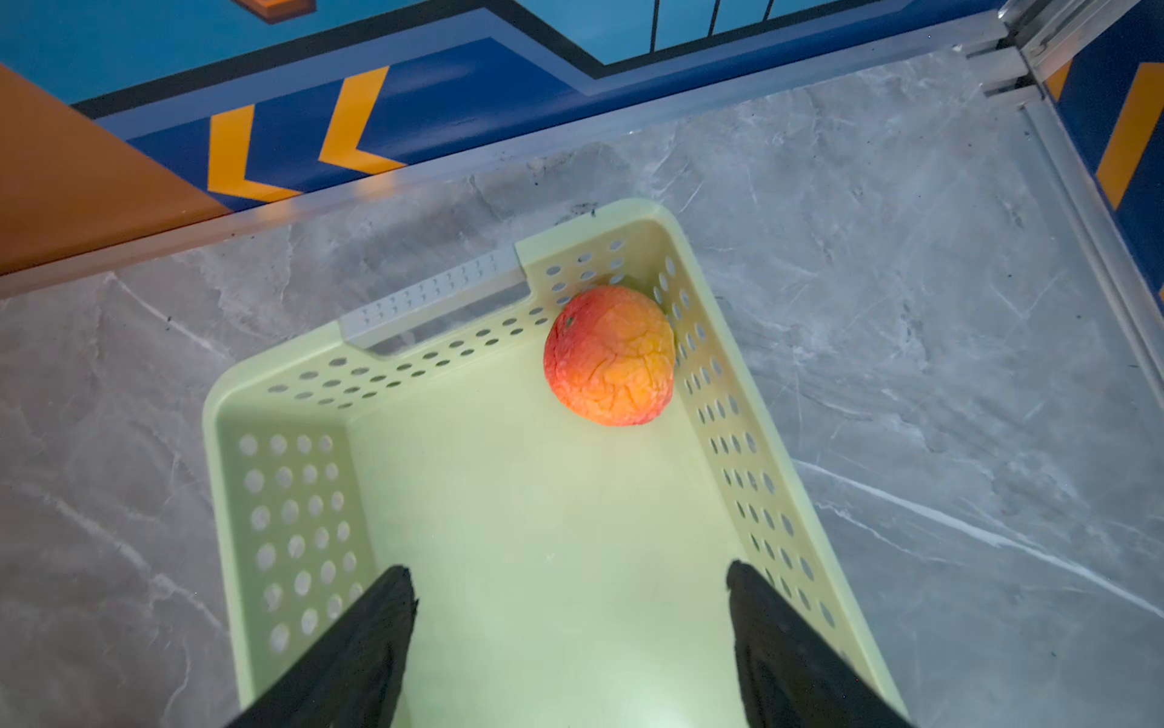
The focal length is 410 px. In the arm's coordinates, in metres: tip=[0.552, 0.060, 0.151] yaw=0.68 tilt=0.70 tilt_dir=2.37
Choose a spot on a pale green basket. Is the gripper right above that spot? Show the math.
Pale green basket: pixel (283, 505)
Where the gripper would land: (595, 514)
Error right in the image ≈ -0.139 m
Error up in the image ≈ 0.007 m
Image right, in the arm's axes = (cos(yaw), sin(yaw)) = (cos(0.68), sin(0.68)) = (0.778, 0.629)
Image up, in the arm's axes = (-sin(yaw), cos(yaw)) = (-0.629, 0.778)
Move = error right × image right + error up × image up = -0.139 × (0.778, 0.629) + 0.007 × (-0.629, 0.778) = (-0.113, -0.082) m
Target = tip + move = (0.552, 0.060) + (-0.113, -0.082) = (0.439, -0.022) m
Distance to move = √((-0.113)² + (-0.082)²) = 0.140 m
Lined up (within 0.02 m)? 0.140 ≥ 0.02, so no
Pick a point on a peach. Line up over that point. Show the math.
Peach: pixel (608, 355)
Where the gripper would land: (595, 514)
Error right in the image ≈ 0.010 m
Error up in the image ≈ 0.069 m
Image right, in the arm's axes = (cos(yaw), sin(yaw)) = (cos(0.68), sin(0.68)) = (0.778, 0.629)
Image up, in the arm's axes = (-sin(yaw), cos(yaw)) = (-0.629, 0.778)
Move = error right × image right + error up × image up = 0.010 × (0.778, 0.629) + 0.069 × (-0.629, 0.778) = (-0.036, 0.060) m
Target = tip + move = (0.552, 0.060) + (-0.036, 0.060) = (0.516, 0.120) m
Distance to move = √((-0.036)² + 0.060²) = 0.070 m
Lined up to begin with (within 0.02 m)? 0.070 ≥ 0.02, so no
